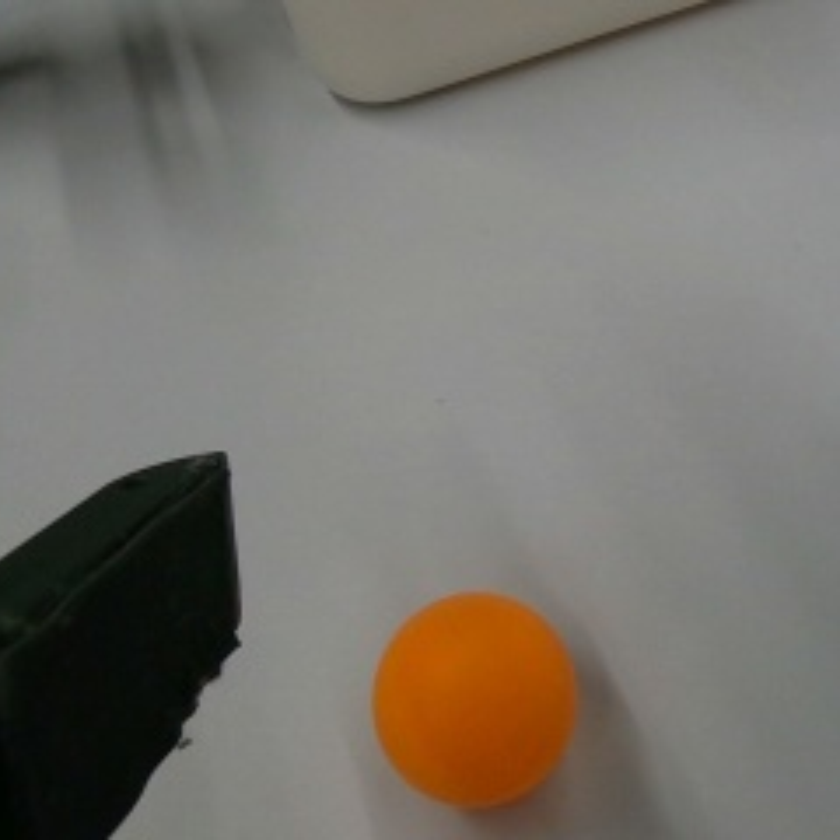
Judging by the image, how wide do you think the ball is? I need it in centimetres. The ball is roughly 3.9 cm across.
